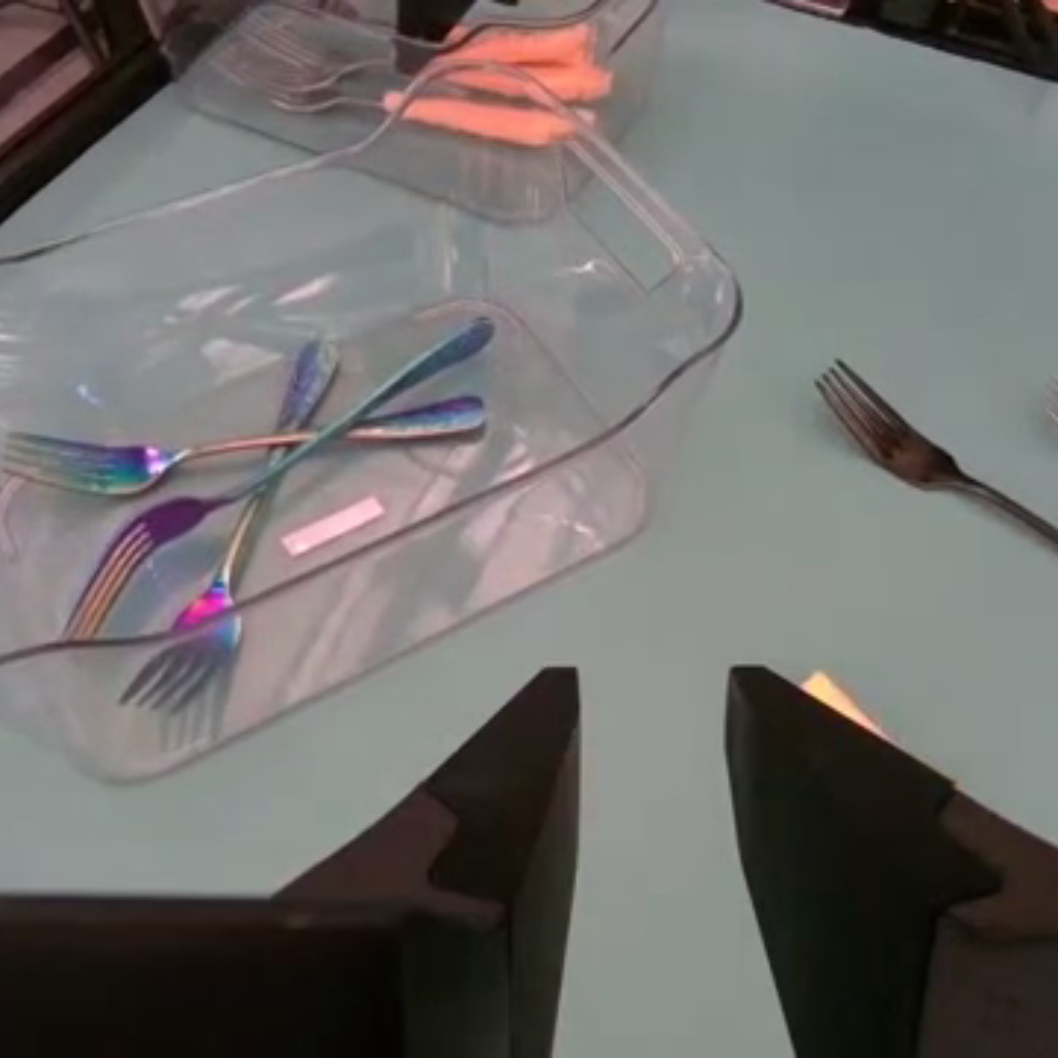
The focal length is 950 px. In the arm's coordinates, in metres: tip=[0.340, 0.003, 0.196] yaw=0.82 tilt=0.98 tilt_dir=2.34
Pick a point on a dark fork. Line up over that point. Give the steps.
Dark fork: at (894, 445)
Where the gripper would land: (544, 1015)
Gap right in the picture ≈ 0.142 m
Gap up in the picture ≈ 0.214 m
Picture right, in the arm's axes = (cos(yaw), sin(yaw)) = (cos(0.82), sin(0.82)) = (0.682, 0.731)
Picture up, in the arm's axes = (-sin(yaw), cos(yaw)) = (-0.731, 0.682)
Move = gap right × picture right + gap up × picture up = 0.142 × (0.682, 0.731) + 0.214 × (-0.731, 0.682) = (-0.060, 0.250) m
Goal = tip + move = (0.340, 0.003) + (-0.060, 0.250) = (0.280, 0.253) m
Length of the move = √((-0.060)² + 0.250²) = 0.257 m
Already lined up (within 0.02 m)? 0.257 ≥ 0.02, so no
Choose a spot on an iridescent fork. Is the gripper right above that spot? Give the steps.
Iridescent fork: at (163, 524)
Where the gripper would land: (544, 1015)
Gap right in the picture ≈ -0.144 m
Gap up in the picture ≈ 0.162 m
Picture right, in the arm's axes = (cos(yaw), sin(yaw)) = (cos(0.82), sin(0.82)) = (0.682, 0.731)
Picture up, in the arm's axes = (-sin(yaw), cos(yaw)) = (-0.731, 0.682)
Move = gap right × picture right + gap up × picture up = -0.144 × (0.682, 0.731) + 0.162 × (-0.731, 0.682) = (-0.217, 0.005) m
Goal = tip + move = (0.340, 0.003) + (-0.217, 0.005) = (0.123, 0.008) m
Length of the move = √((-0.217)² + 0.005²) = 0.217 m
Lined up (within 0.02 m)? 0.217 ≥ 0.02, so no
